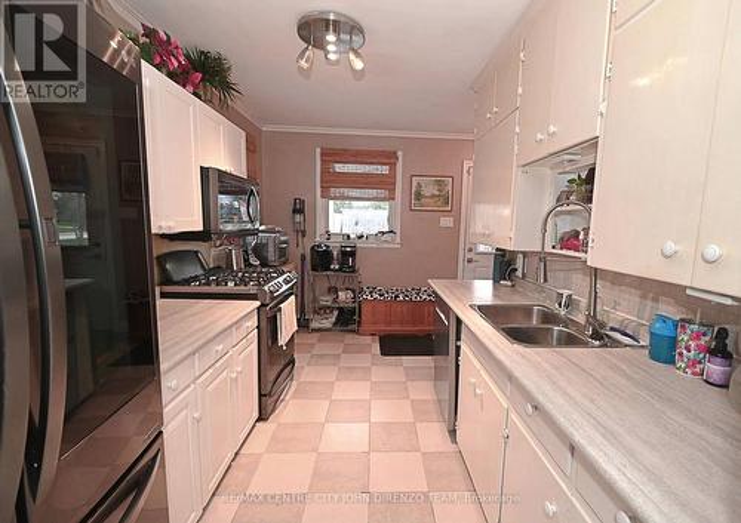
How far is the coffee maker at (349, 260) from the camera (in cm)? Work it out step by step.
Edge pixels: (348, 244), (348, 272)
Physical size ≈ 34.9 cm
Size in pixels = 272 − 244 = 28 px
Focal length ≈ 340 px
Distance from the camera = focal length × physical size ÷ size in pixels = 340 × 34.9 ÷ 28 = 423.8 cm
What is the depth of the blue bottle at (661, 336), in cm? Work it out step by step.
Edge pixels: (664, 314), (660, 363)
Physical size ≈ 17.2 cm
Size in pixels = √((664 − 660)² + (363 − 314)²) = 49 px
Distance from the camera = focal length × physical size ÷ size in pixels = 340 × 17.2 ÷ 49 = 119.3 cm
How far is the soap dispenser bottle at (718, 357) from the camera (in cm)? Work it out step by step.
Edge pixels: (724, 326), (715, 386)
Physical size ≈ 18.5 cm
Size in pixels = √((724 − 715)² + (386 − 326)²) = 61 px
Distance from the camera = focal length × physical size ÷ size in pixels = 340 × 18.5 ÷ 61 = 103.1 cm
